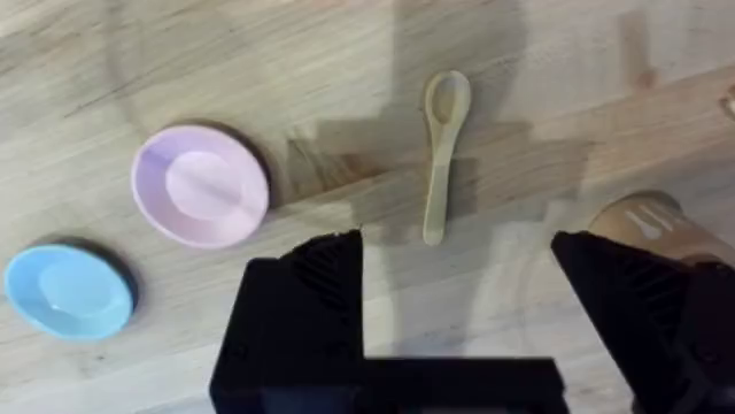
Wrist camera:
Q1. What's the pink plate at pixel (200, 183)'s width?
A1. around 3.1 in

